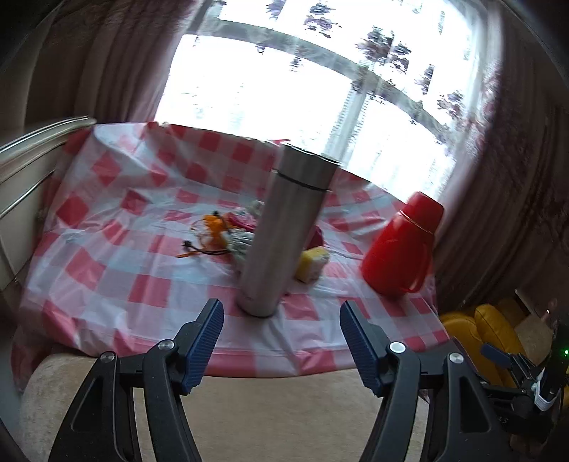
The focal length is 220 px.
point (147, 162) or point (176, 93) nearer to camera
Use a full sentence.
Out of point (147, 162) and point (176, 93), closest to the camera is point (147, 162).

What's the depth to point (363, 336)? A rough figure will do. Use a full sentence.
Measured from the camera, point (363, 336) is 81 mm away.

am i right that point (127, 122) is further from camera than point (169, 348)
Yes

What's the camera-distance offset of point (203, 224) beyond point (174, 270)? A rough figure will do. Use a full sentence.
How much farther point (203, 224) is than point (174, 270) from the camera: 131 mm.

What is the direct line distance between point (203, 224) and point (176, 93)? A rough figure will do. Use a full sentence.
A string stretched from point (203, 224) to point (176, 93) would measure 477 mm.

